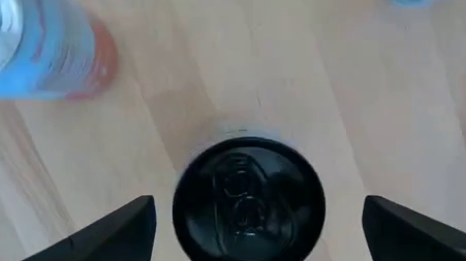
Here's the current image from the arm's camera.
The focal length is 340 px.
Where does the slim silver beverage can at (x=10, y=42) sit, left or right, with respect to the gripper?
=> The answer is left.
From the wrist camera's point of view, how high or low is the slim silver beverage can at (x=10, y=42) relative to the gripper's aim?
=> Nudge it 52 mm up.
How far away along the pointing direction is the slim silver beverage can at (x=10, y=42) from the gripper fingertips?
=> About 52 mm, forward only.
